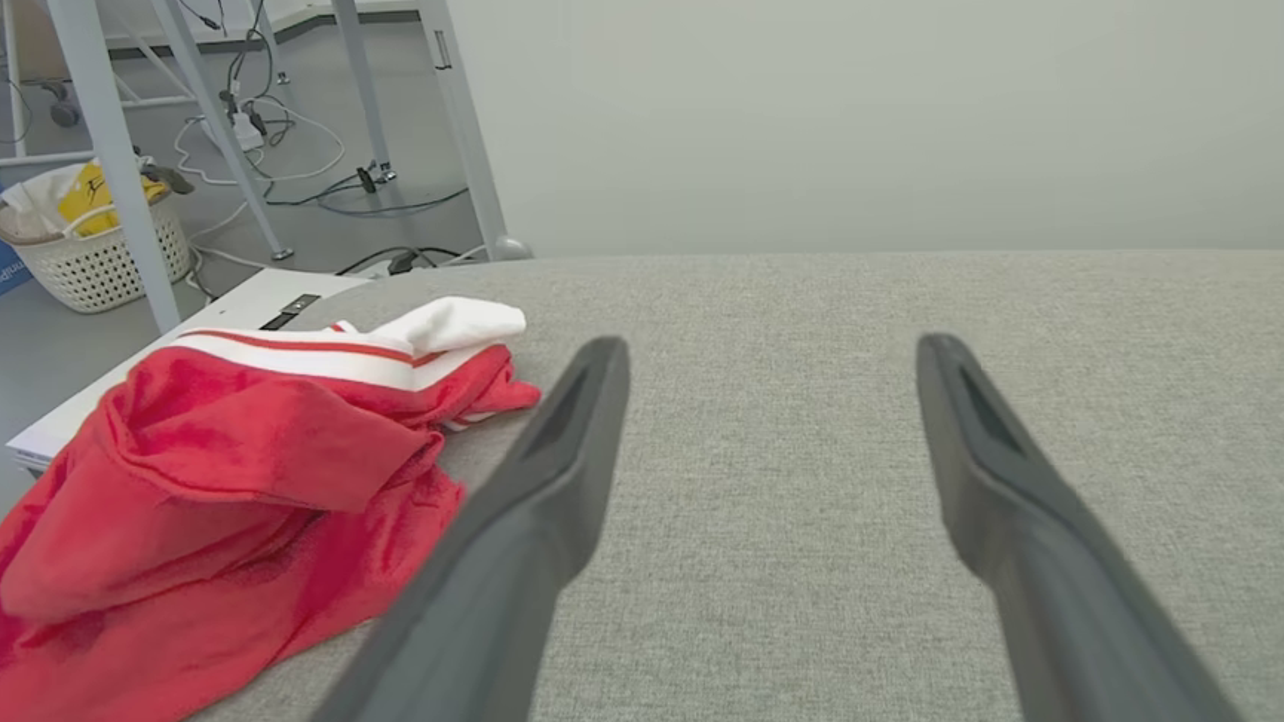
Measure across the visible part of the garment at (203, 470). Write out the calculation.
Physical size ≈ 11.3 cm
Edges: (138, 357), (308, 649)
Size in the image = √((308 - 138)² + (649 - 357)²) = 338 px
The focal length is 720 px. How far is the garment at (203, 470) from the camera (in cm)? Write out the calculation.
Depth = focal length × physical size / size in the image = 720 × 11.3 / 338 = 24.1 cm
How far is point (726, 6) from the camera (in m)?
0.605
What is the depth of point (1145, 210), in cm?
66.4
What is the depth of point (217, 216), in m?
1.456
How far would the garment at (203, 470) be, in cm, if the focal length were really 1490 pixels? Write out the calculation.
Depth = focal length × physical size / size in the image = 1490 × 11.3 / 338 = 49.8 cm
